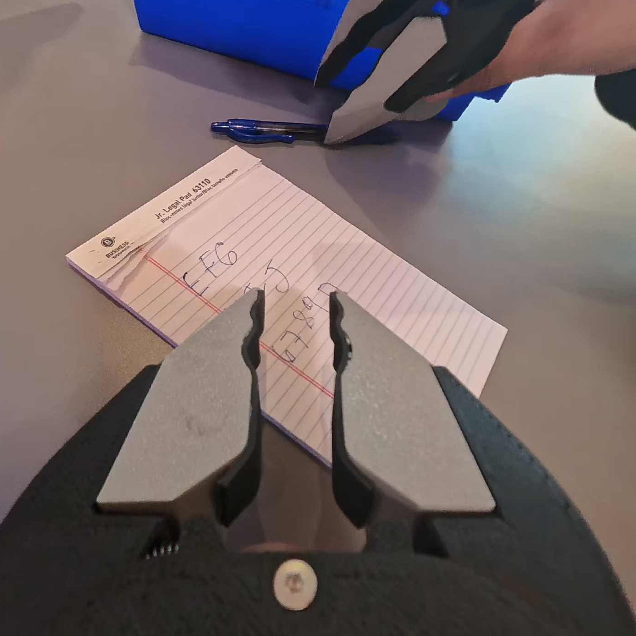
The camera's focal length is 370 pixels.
Prompt: For this image, determine the depth of pixel (262, 30).
Response: 275 mm.

Prompt: What's the camera depth reading for pixel (225, 373)?
Response: 90 mm.

Prompt: How far does pixel (421, 168) lie from the point of view of this shot?
Response: 284 mm.

Prompt: Depth estimate for pixel (178, 309), please.
Response: 176 mm.

Prompt: Guess how far pixel (128, 293) is from the lens.
Response: 173 mm.

Prompt: Work out how far pixel (42, 279) is from the camera's viewpoint.
Response: 168 mm.

